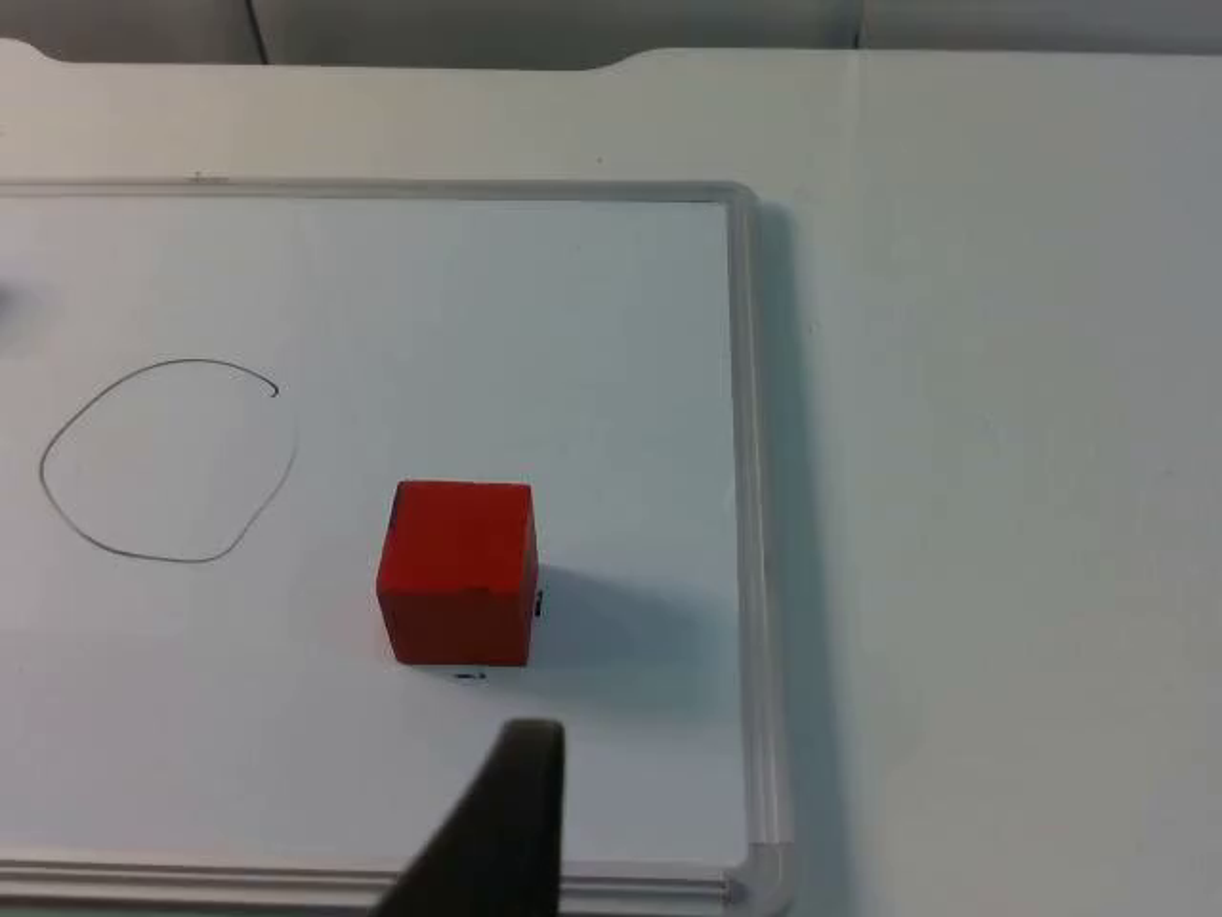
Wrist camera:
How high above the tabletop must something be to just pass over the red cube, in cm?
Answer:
It reaches 6.0 cm.
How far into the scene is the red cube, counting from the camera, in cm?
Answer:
Somewhere near 39.3 cm.
